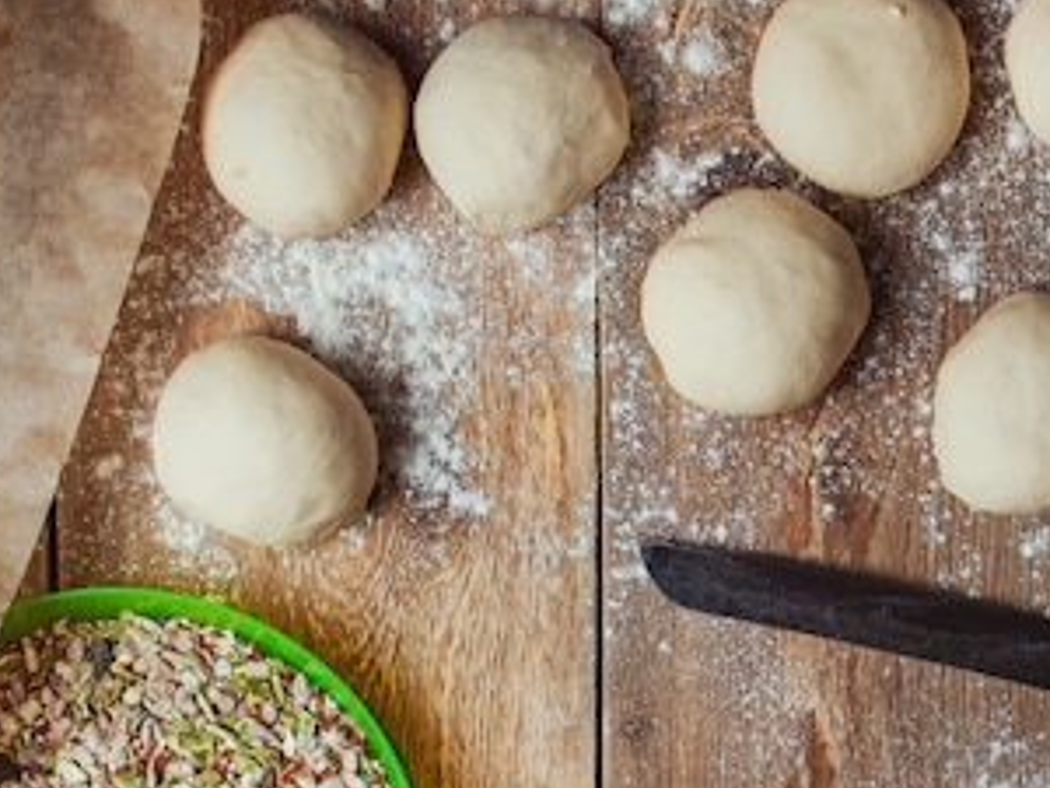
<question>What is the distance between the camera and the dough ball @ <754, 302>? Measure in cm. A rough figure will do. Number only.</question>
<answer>103</answer>
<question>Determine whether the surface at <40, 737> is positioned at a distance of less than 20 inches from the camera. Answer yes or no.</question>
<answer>no</answer>
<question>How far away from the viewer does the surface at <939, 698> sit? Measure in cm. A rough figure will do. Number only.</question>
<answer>109</answer>
